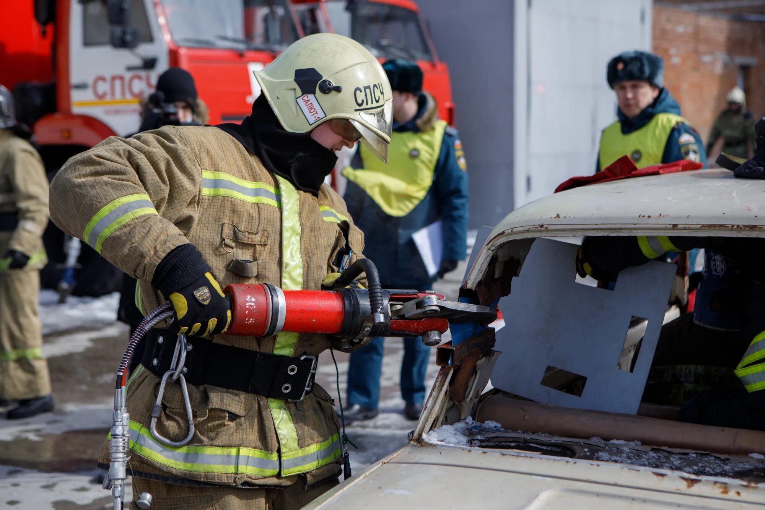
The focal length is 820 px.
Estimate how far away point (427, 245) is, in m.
4.336
